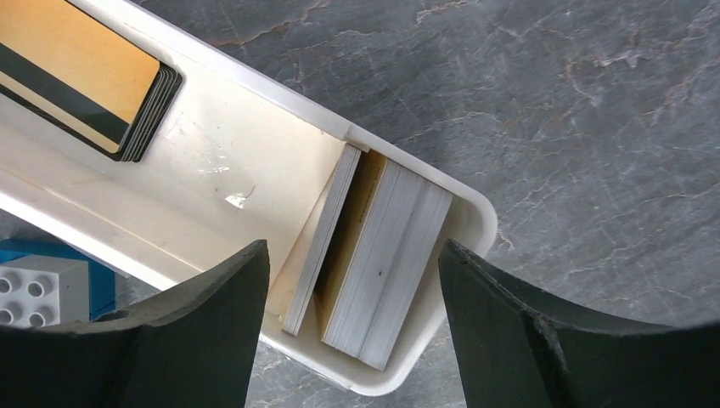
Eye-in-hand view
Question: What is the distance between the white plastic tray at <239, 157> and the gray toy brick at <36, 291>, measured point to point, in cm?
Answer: 11.8 centimetres.

